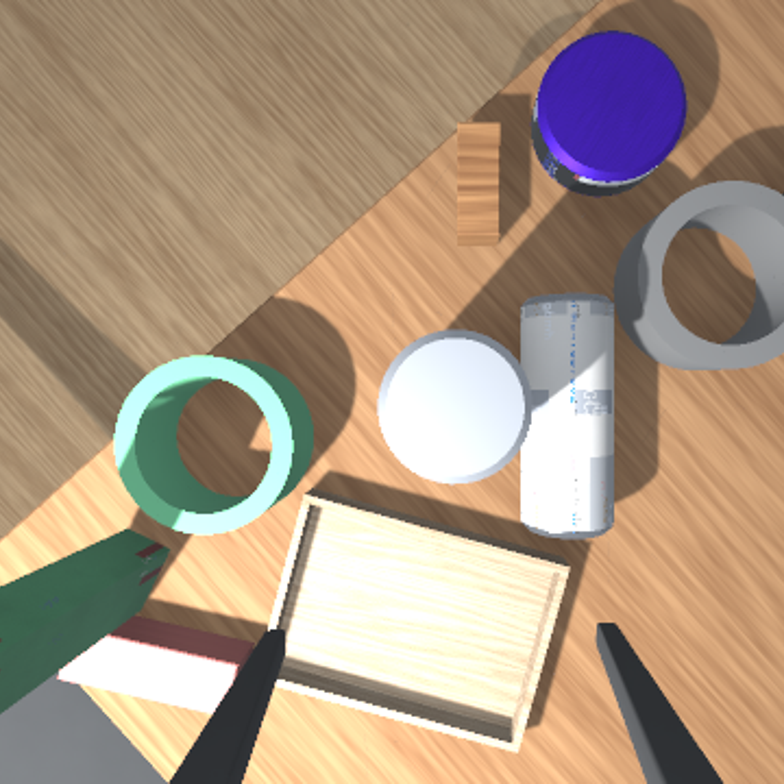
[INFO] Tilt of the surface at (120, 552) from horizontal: 90 degrees
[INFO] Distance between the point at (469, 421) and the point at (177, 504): 7.4 inches
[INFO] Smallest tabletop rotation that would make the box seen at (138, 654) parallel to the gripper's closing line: 13 degrees
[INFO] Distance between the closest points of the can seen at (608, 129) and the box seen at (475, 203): 0.8 inches
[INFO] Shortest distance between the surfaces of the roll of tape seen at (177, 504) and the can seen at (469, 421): 2.3 inches
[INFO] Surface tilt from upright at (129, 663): 90 degrees
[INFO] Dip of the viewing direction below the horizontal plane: 84 degrees
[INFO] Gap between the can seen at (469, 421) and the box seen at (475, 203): 2.4 inches
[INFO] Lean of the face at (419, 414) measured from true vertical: 90 degrees
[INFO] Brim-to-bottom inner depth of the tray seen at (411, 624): 0.6 inches
